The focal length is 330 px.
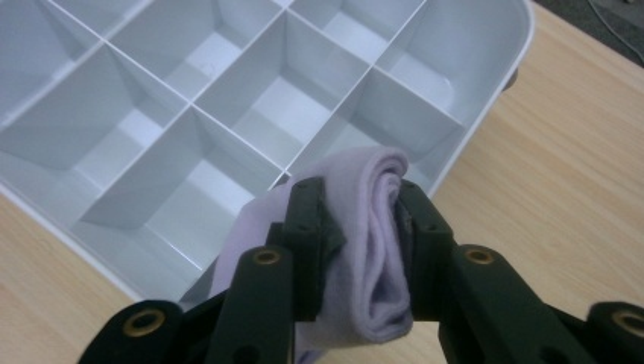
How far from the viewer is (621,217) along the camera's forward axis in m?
0.234

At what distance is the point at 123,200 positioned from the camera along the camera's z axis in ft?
0.569

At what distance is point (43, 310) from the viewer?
193mm

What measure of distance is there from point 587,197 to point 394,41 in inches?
7.05

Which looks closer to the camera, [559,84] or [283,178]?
[283,178]

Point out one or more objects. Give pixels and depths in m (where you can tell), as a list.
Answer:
- lilac cloth [375,251]
- tray [454,88]: 0.245 m

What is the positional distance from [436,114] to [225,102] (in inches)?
4.92

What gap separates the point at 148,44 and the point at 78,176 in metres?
0.095

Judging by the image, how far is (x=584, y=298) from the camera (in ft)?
0.711

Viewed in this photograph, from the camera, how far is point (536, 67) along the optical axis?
0.860ft

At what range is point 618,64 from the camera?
26.9 centimetres

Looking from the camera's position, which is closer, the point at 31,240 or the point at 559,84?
the point at 31,240

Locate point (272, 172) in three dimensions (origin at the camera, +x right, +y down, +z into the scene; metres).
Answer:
(-0.027, -0.005, 0.181)

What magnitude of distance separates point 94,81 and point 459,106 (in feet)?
0.772

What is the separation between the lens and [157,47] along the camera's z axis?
21.5 cm

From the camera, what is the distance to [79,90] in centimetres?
18.4

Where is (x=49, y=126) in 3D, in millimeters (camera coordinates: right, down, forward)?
(-151, -31, 181)

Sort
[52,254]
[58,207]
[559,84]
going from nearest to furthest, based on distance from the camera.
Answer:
[58,207] < [52,254] < [559,84]
